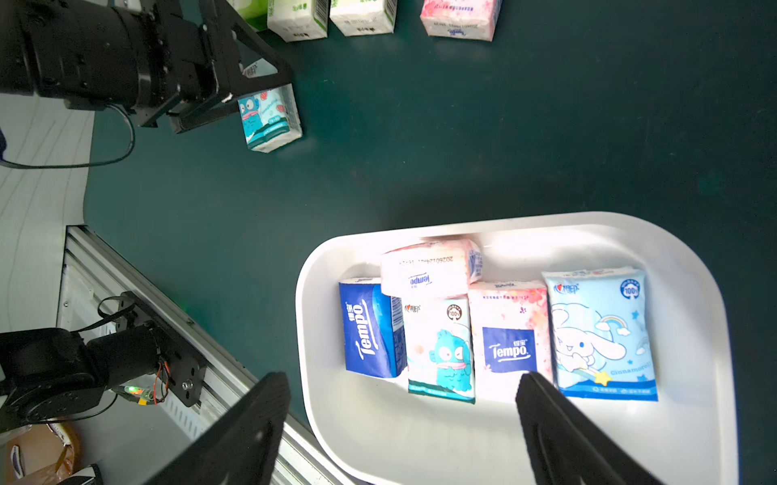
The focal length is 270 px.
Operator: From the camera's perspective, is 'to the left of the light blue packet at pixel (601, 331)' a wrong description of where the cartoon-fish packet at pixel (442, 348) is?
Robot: No
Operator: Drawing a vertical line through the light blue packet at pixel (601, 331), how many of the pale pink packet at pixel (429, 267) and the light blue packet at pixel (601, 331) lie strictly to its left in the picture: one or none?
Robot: One
